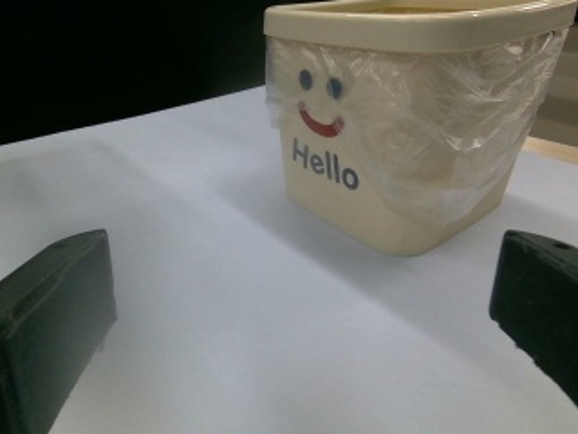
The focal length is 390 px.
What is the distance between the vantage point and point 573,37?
121.5 cm

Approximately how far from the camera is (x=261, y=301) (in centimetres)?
23.3

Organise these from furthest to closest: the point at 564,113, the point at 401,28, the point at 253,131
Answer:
the point at 564,113, the point at 253,131, the point at 401,28

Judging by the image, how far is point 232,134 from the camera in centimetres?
48.0

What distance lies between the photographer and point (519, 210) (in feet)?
1.03

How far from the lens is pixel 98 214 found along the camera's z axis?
32.6cm

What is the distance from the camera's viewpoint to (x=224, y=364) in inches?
7.68

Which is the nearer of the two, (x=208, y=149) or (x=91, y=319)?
(x=91, y=319)

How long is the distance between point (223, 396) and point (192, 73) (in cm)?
82.2

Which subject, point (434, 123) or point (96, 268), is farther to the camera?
point (434, 123)

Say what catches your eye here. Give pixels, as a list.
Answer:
- clear plastic bag [427,136]

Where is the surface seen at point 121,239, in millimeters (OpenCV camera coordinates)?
(-128, 17, 293)

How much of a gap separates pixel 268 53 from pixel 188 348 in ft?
0.68

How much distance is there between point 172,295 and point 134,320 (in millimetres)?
27

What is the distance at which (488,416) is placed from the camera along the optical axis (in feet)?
0.56

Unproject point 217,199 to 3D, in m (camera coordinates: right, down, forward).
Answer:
(-0.063, -0.015, 0.342)

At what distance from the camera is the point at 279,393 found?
0.18 meters
